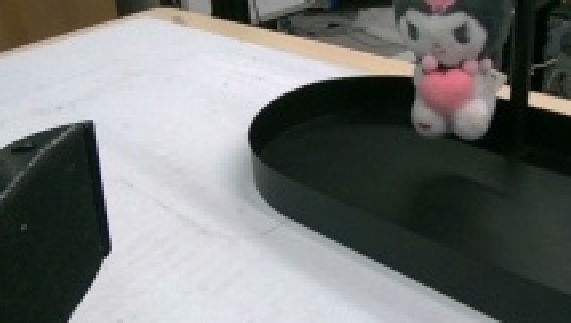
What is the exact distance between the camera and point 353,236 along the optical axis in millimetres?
305

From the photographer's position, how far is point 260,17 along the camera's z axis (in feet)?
8.769

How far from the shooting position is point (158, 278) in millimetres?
307

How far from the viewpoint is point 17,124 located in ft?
1.609

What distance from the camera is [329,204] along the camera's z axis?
30.7cm

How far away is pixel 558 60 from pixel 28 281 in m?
1.810

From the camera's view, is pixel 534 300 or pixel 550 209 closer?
pixel 534 300

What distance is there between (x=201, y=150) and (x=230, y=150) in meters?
0.022

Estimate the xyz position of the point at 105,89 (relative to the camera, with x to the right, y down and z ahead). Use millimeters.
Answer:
(-165, -67, 541)

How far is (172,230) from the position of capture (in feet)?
1.118

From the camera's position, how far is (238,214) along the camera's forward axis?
34.9 cm

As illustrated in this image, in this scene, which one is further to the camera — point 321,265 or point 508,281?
point 321,265

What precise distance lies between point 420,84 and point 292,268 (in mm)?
130

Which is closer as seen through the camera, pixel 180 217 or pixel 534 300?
pixel 534 300

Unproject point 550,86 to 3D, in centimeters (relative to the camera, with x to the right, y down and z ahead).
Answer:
(80.2, -22.5, 169.3)

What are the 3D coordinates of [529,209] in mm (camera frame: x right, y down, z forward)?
(140, 27, 326)

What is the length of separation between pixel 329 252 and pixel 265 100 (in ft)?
0.683

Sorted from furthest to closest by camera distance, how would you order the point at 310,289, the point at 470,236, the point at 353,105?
the point at 353,105 > the point at 470,236 > the point at 310,289

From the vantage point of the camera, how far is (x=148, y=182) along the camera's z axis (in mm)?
389

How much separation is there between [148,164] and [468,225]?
0.219 metres

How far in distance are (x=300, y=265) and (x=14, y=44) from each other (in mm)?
1939

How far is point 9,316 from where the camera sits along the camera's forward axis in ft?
0.225

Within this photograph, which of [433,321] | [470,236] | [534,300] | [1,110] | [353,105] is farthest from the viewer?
[1,110]
